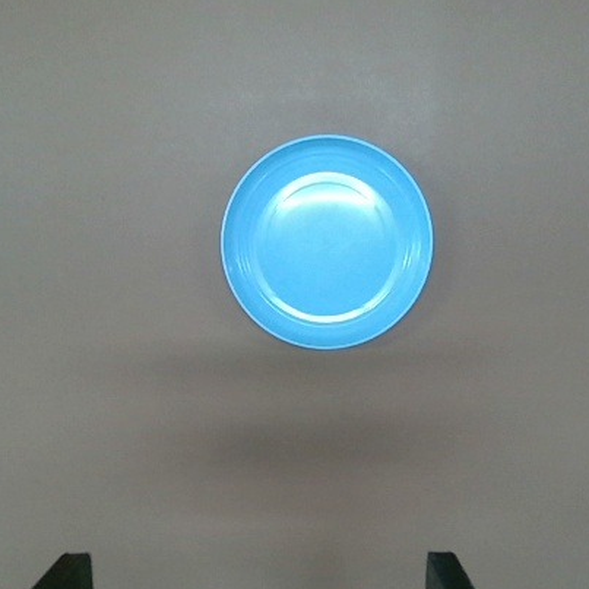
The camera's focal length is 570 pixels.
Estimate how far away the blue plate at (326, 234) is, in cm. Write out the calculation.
Real size ≈ 19.6 cm
Edges: (326, 136), (326, 348)
Size in pixels = 348 − 136 = 212 px
Depth = focal length × real size / size in pixels = 570 × 19.6 / 212 = 52.7 cm
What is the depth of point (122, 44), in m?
0.516
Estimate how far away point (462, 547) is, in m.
0.615
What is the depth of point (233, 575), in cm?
63.4
